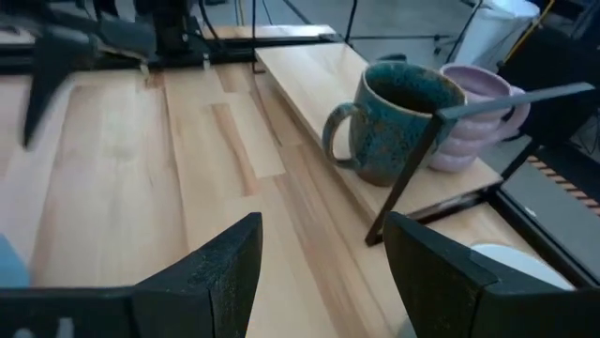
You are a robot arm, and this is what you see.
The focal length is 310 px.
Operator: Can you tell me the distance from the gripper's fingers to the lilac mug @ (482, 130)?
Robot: 0.297 m
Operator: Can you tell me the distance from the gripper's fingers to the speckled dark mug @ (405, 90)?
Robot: 0.272 m
